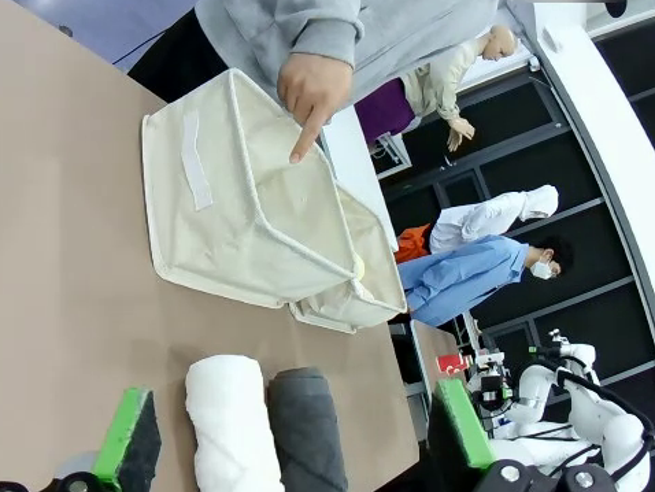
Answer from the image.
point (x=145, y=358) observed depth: 44.0 cm
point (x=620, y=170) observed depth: 367.8 cm
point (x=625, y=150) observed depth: 367.3 cm
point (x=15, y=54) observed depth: 39.6 cm
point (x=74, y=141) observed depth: 44.7 cm
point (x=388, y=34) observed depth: 75.7 cm
